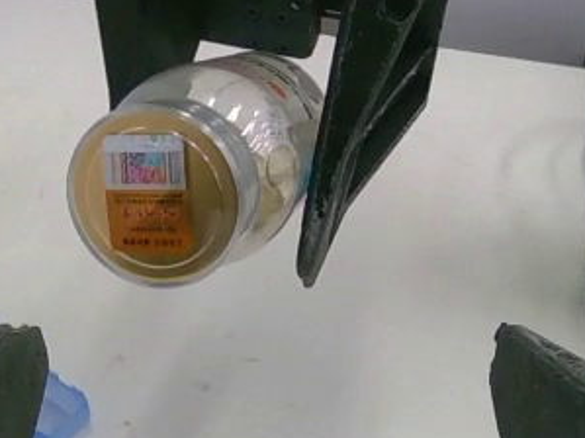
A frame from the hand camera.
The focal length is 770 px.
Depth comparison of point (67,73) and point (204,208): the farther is point (67,73).
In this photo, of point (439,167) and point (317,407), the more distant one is point (439,167).
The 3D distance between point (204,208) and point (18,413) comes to 5.4 centimeters.
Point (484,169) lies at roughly 53.3 centimeters from the camera.
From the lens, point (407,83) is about 23.7 centimeters away.
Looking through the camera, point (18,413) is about 13.3 centimeters away.
